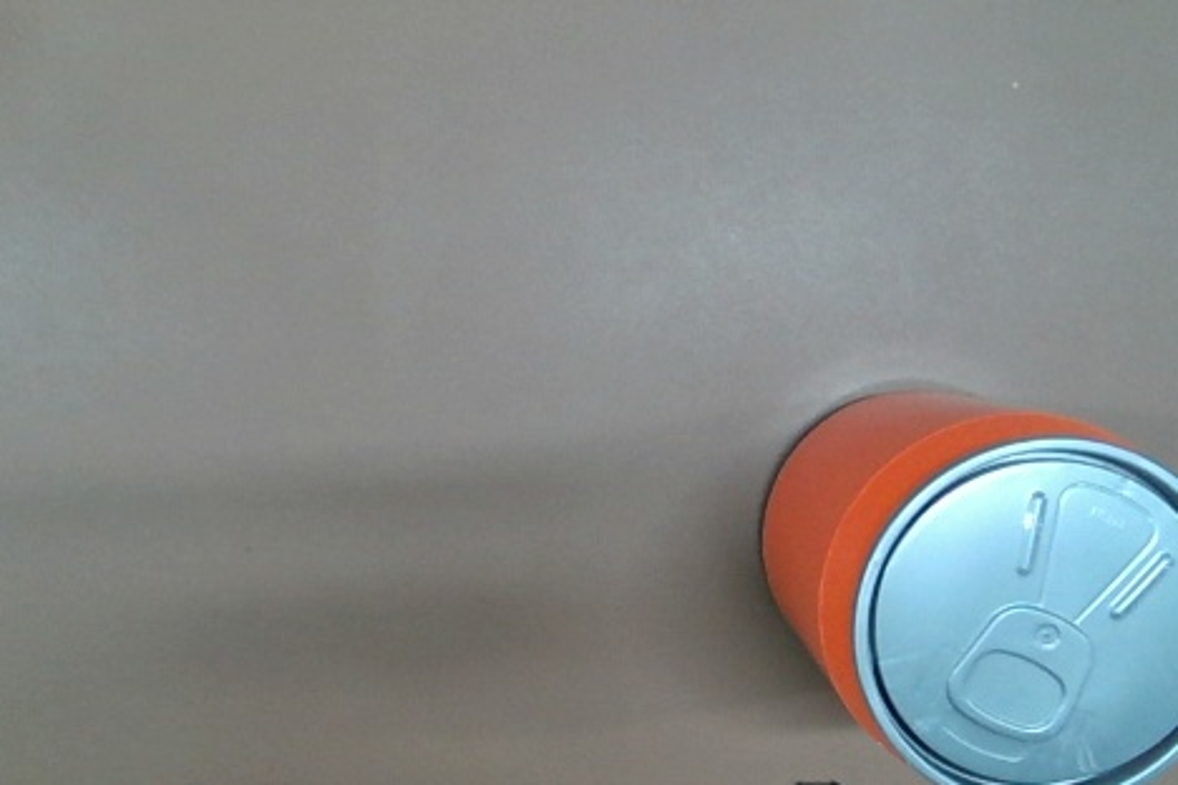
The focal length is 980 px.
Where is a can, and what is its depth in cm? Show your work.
Position in the image: (1010, 592)
Edge pixels: (892, 749), (1104, 431)
Size in pixels = sqrt((1104 - 892)**2 + (749 - 431)**2) = 382 px
Real size ~ 16.4 cm
Distance = focal length * real size / size in pixels = 980 * 16.4 / 382 = 42.1 cm
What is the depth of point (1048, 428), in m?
0.419
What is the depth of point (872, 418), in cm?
53.5
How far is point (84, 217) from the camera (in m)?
0.616
